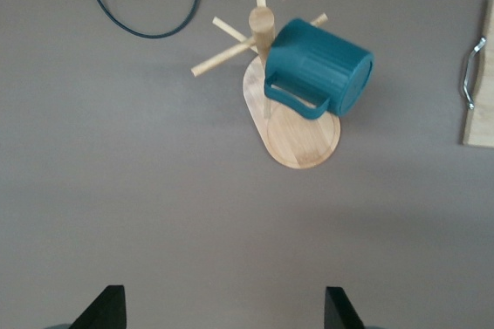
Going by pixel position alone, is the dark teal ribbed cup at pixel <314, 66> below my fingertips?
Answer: no
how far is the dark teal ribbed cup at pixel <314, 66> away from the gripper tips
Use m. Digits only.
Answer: 0.273
